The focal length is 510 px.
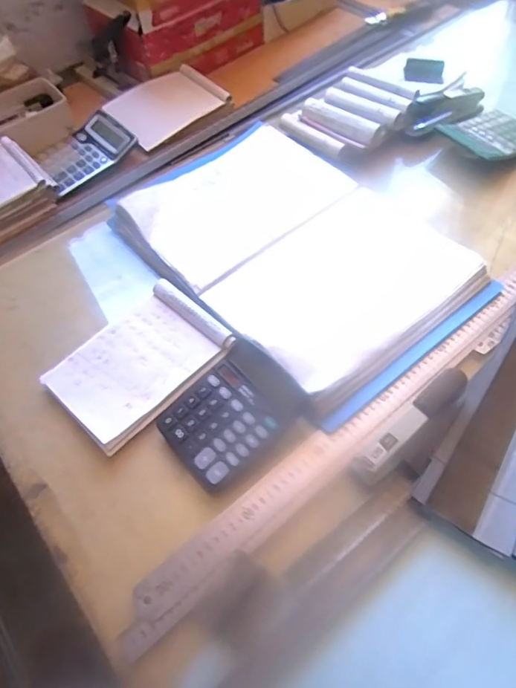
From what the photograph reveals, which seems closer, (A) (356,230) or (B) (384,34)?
(A) (356,230)

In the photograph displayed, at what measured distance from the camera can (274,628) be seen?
0.468 m

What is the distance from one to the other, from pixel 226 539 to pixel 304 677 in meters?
0.137

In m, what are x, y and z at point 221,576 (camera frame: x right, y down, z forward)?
(-0.036, 0.228, 0.501)

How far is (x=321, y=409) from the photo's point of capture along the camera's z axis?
0.566 metres

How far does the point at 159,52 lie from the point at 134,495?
0.831 m

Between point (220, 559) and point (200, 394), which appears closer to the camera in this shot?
point (220, 559)

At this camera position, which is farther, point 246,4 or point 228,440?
point 246,4

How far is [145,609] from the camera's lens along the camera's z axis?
0.486m

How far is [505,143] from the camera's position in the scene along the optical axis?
0.800 meters

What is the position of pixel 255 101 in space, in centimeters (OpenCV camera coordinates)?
(-0.5, -46.8, 98.6)

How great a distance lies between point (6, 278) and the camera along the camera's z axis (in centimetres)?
76.6

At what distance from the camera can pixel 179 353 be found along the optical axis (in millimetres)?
639

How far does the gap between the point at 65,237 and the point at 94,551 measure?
495 millimetres

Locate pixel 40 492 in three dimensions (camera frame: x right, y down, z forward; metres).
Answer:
(-0.240, 0.165, 0.566)

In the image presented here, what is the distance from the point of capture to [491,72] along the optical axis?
39.07 inches

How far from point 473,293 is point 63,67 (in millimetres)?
993

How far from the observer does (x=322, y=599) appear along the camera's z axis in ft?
1.548

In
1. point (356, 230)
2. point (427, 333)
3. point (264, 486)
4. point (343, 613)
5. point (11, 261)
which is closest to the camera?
point (343, 613)

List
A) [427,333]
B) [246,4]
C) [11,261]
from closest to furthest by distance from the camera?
[427,333] → [11,261] → [246,4]

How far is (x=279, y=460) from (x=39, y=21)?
3.388 ft

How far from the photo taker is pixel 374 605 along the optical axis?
0.478m

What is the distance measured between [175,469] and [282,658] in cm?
21.0
